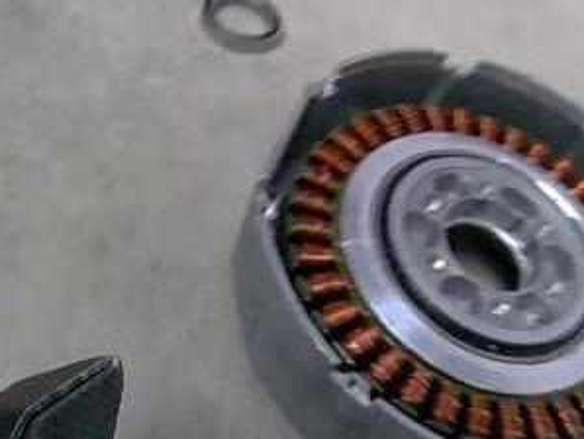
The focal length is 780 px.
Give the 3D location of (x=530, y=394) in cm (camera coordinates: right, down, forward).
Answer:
(4.0, 2.9, 12.8)

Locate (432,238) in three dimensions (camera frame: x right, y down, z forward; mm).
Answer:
(25, 3, 141)

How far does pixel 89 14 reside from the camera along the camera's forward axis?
17.5cm

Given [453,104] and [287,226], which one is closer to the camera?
[287,226]

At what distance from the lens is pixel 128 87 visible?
0.167 m

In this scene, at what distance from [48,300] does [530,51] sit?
0.149 metres

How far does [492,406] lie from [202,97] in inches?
3.55

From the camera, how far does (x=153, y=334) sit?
5.41 inches

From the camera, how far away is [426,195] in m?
0.146

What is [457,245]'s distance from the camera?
152 mm

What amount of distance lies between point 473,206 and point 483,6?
94mm

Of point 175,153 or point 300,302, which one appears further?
point 175,153

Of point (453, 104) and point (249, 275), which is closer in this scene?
point (249, 275)

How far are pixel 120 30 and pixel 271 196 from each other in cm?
6.2

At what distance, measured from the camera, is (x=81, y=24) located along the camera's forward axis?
17.3 cm

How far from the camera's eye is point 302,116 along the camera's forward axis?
0.490 ft

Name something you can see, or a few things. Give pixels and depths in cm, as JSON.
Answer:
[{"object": "motor housing", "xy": [455, 285], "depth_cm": 13.6}]

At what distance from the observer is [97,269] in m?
0.141
